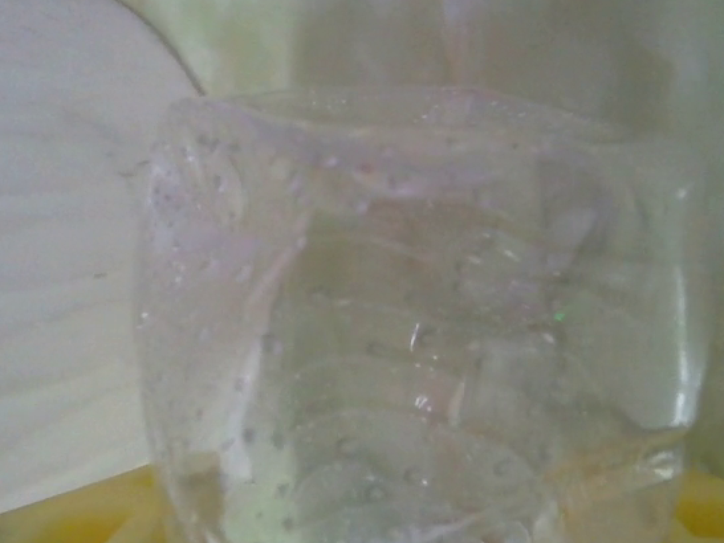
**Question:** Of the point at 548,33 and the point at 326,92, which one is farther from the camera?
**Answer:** The point at 326,92.

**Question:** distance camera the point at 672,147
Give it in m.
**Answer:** About 0.077 m.

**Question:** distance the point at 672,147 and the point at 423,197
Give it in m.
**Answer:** About 0.043 m.

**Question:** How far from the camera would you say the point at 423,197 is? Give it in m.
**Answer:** About 0.100 m.

